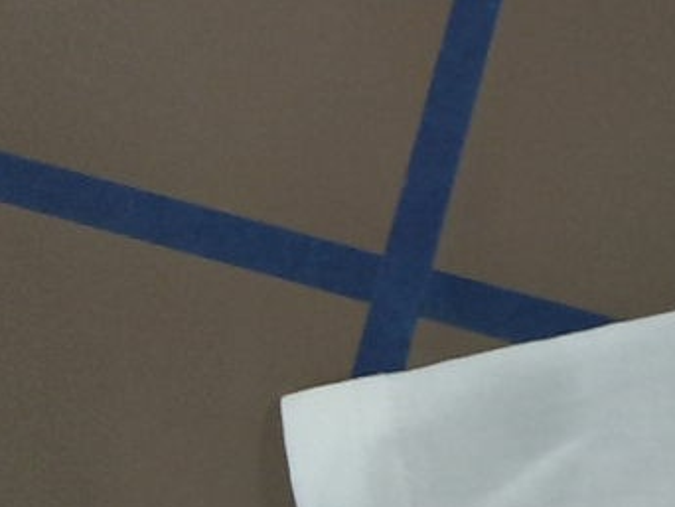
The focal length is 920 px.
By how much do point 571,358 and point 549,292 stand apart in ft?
0.044

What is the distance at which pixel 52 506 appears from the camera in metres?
0.181

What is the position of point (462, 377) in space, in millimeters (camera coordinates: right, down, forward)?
(24, 24, 179)

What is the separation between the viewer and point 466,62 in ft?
0.619

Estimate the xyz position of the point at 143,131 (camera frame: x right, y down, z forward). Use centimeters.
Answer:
(-4.0, -2.5, 18.9)

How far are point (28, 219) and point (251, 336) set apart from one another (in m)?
0.051

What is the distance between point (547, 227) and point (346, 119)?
4.7 centimetres

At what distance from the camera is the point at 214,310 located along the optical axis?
18.5 cm

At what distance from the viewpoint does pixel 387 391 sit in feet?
0.587

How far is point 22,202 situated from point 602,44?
0.406 feet

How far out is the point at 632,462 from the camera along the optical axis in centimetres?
17.5

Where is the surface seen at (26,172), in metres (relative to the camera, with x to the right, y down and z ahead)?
(-0.063, -0.017, 0.189)

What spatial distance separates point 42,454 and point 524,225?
4.11 inches

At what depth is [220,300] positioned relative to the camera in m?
0.185

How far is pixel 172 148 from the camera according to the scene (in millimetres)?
189

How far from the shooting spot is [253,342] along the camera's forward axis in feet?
0.602

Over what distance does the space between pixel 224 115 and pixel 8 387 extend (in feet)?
0.224

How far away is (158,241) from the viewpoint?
0.187 meters
